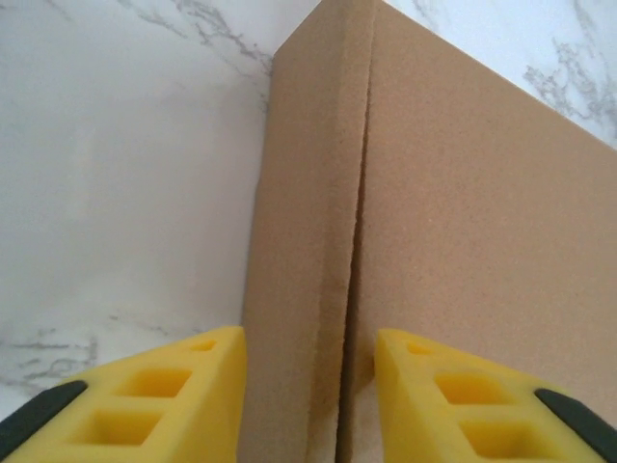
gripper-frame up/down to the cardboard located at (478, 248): Up: 5 mm.
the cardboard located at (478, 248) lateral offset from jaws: Right: 56 mm.
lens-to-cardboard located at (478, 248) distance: 127 mm.
